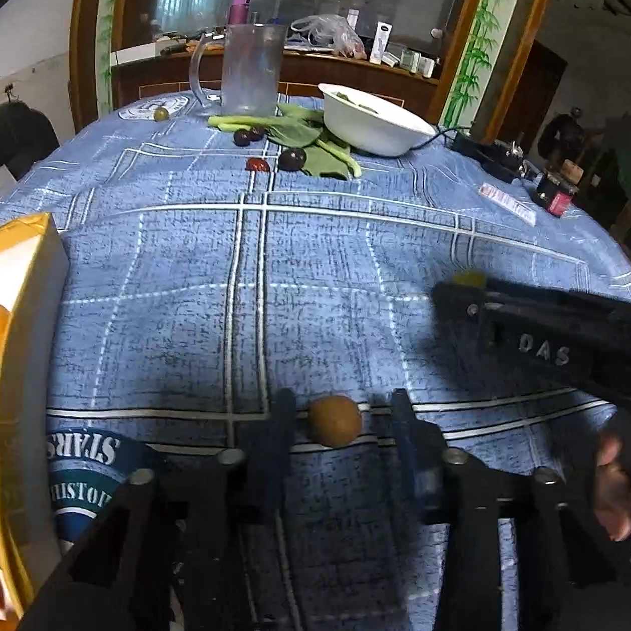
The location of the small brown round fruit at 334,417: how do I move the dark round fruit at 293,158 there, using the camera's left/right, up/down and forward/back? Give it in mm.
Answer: right 43 mm; down 182 mm; back 147 mm
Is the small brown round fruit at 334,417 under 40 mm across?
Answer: yep
